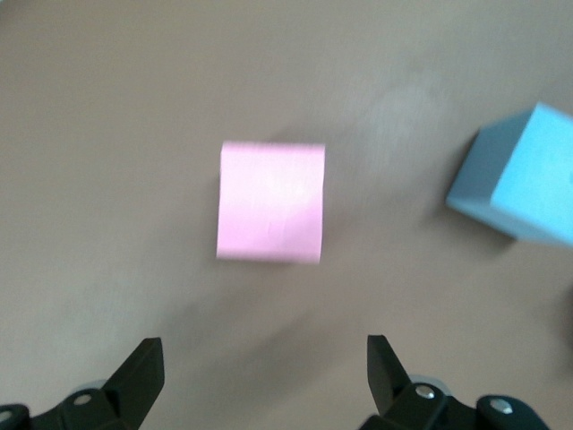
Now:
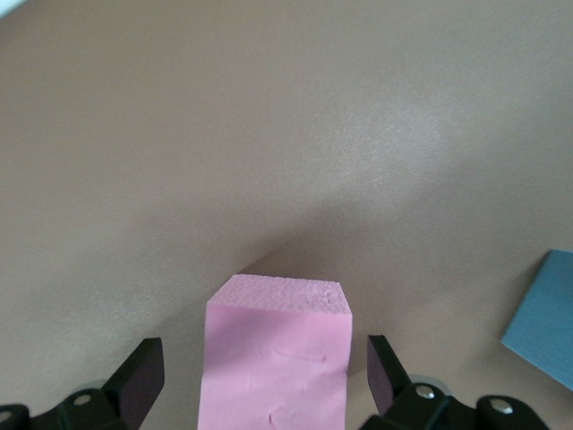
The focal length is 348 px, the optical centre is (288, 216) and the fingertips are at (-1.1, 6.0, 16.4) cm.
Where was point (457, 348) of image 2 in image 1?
[411, 210]
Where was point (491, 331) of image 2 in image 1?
[437, 195]
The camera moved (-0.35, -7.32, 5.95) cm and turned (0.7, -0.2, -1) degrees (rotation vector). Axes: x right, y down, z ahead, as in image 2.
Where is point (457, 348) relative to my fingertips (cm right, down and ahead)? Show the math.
Same point in image 1: (411, 210)
Lens distortion: small
Corrected for the turn = (411, 210) rotated by (-0.7, 0.2, 1) degrees = (412, 216)
Disparity in y = 216 − 348 = -132 px
Pixels from centre = 216 − 216 = 0 px
Depth = (focal length × move down − pixels from centre × move ahead) ÷ disparity = (348 × (-7.32) − 0 × 5.95) ÷ (-132) = (-2547.36 − 0) ÷ (-132) = -2547.36 ÷ (-132) = 19.3 cm
Right of the camera = (x − centre x) × depth ÷ focal length = (457 − 288) × 19.3 ÷ 348 = 9.4 cm
Down from the camera = (y − centre y) × depth ÷ focal length = (348 − 216) × 19.3 ÷ 348 = 7.3 cm
Offset = (right, down, depth) − fingertips = (9.4, 7.3, 19.3) − (-1.1, 6.0, 16.4) = (10.5, 1.3, 2.9) cm
Between the fingers? no
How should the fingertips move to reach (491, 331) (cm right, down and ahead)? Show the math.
Same point in image 1: (437, 195)
Lens distortion: small
Corrected for the turn = (437, 195) rotated by (-0.7, 0.2, 1) degrees = (439, 202)
Disparity in y = 202 − 331 = -129 px
Pixels from centre = 202 − 216 = -14 px
Depth = (focal length × move down − pixels from centre × move ahead) ÷ disparity = (348 × (-7.32) − (-14) × 5.95) ÷ (-129) = (-2547.36 − (-83.3)) ÷ (-129) = -2464.06 ÷ (-129) = 19.1 cm
Right of the camera ≈ 11.3 cm
Down from the camera ≈ 6.4 cm
Offset = (right, down, depth) − fingertips = (11.3, 6.4, 19.1) − (-1.1, 6.0, 16.4) = (12.4, 0.4, 2.7) cm
Between the fingers? no
